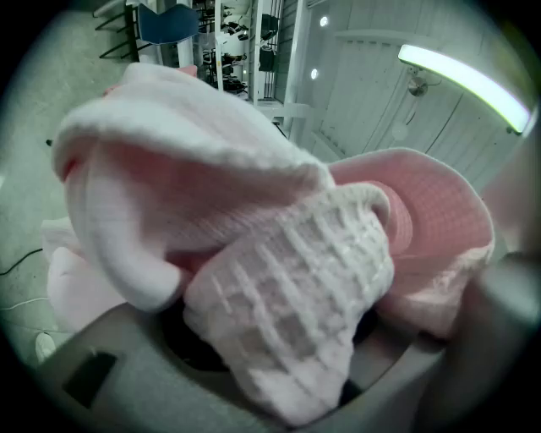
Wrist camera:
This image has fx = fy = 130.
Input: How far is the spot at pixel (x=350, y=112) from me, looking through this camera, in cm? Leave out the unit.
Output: 145.7
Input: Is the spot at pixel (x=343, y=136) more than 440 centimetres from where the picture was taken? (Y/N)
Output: N
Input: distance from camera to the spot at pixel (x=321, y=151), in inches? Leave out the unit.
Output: 93.6
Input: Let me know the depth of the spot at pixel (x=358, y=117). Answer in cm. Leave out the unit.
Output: 135.8
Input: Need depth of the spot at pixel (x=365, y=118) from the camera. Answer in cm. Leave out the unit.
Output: 126.2
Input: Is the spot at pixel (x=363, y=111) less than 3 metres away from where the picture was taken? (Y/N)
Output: Y
